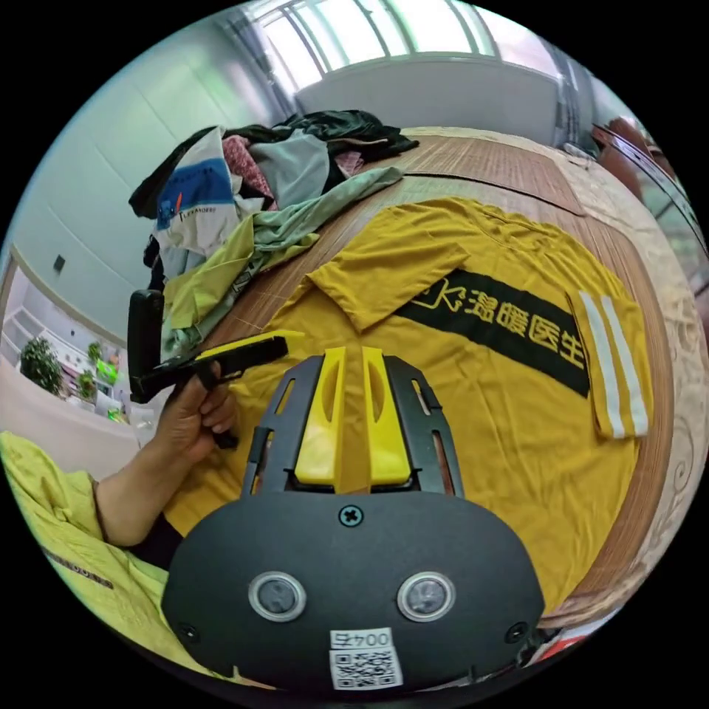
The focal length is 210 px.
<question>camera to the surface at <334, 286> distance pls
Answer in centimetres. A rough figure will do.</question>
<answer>about 31 centimetres</answer>
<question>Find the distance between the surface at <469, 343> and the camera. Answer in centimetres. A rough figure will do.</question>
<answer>about 22 centimetres</answer>
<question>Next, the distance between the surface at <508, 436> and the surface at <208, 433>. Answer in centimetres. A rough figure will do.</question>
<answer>about 33 centimetres</answer>
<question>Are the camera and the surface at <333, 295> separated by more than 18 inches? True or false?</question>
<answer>false</answer>
